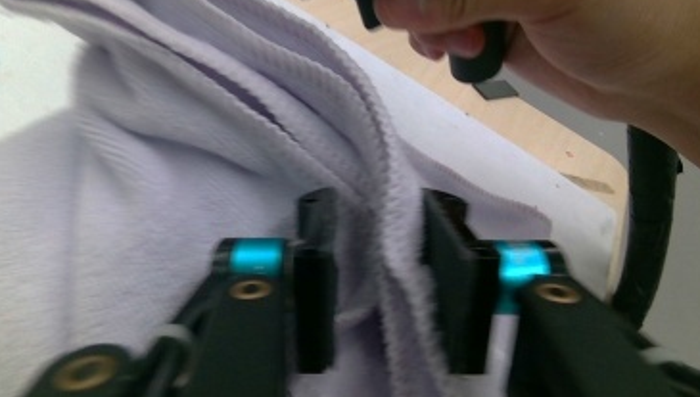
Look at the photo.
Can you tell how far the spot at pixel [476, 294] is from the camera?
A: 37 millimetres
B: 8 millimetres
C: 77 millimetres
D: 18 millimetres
C
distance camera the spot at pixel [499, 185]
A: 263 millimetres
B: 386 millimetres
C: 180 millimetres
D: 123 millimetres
A
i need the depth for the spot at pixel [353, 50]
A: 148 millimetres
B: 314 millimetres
B
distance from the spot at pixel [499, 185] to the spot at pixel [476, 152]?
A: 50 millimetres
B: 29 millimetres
B
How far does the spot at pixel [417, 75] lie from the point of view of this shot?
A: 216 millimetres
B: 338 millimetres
B
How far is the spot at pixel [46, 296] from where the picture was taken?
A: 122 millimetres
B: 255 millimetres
A
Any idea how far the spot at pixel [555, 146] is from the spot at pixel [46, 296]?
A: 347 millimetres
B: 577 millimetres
A
